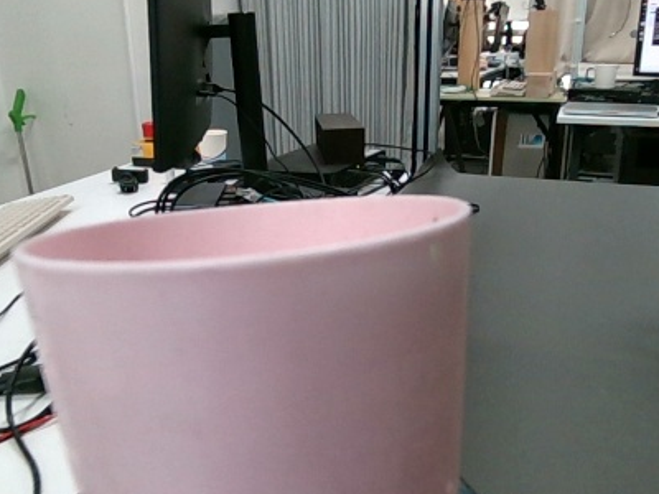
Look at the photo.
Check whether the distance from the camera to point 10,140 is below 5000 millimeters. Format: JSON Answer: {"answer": true}
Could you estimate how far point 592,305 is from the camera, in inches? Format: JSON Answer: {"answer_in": 28.3}
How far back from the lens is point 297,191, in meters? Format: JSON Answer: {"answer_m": 1.013}
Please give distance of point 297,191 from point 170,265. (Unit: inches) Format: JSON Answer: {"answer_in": 36.5}
